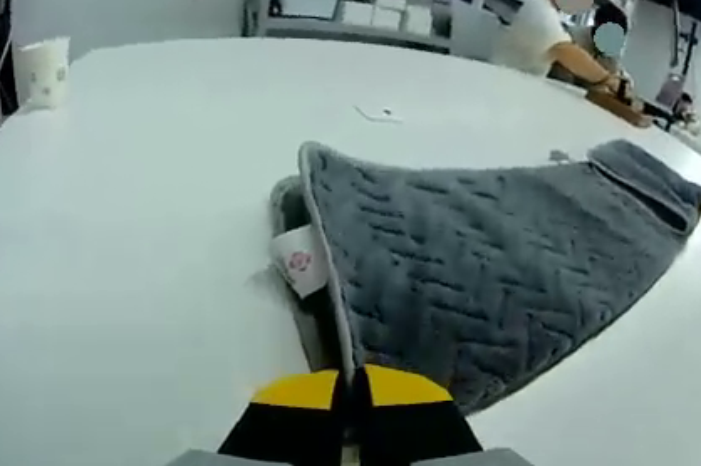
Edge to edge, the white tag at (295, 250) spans 0.9 inches.
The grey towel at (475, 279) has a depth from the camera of 6.6 inches.
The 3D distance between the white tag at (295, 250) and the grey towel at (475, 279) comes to 3.5 inches.
